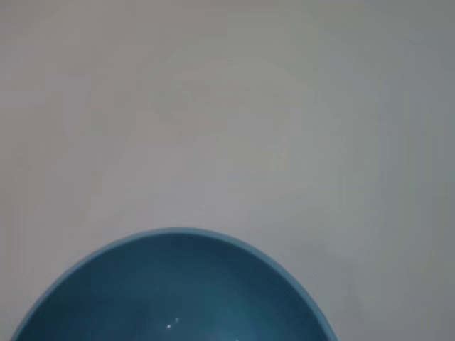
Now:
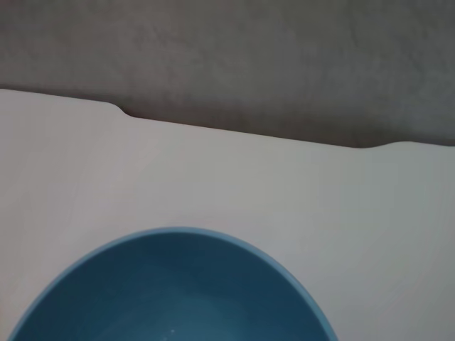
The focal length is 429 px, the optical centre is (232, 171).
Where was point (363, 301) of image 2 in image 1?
[390, 158]
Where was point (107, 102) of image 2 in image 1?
out of view
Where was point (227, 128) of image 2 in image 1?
out of view
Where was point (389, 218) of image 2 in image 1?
[427, 64]
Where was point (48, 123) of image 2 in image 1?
out of view
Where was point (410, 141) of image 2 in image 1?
out of view
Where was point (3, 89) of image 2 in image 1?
out of view
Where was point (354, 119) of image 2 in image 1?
out of view
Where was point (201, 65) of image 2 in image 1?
out of view
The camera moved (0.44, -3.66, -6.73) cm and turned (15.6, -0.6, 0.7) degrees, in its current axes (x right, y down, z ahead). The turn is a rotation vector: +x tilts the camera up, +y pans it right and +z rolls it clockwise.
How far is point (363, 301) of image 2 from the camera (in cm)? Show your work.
Match in image 1: (390, 158)
Lens distortion: small
Corrected for the turn = (390, 158) rotated by (-15.6, 0.6, -0.7) degrees = (400, 275)
Disparity in x = 400 − 363 = 37 px
Pixels from centre = 400 − 232 = 168 px
Depth = (focal length × move right − pixels from centre × move ahead) / disparity = (429 × 0.44 − 168 × (-6.73)) / 37 = (188.76 − (-1130.64)) / 37 = 1319.4 / 37 = 35.7 cm
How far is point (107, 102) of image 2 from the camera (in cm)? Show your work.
Match in image 1: out of view, so can't triangulate
Estimated depth ≈ 63.6 cm
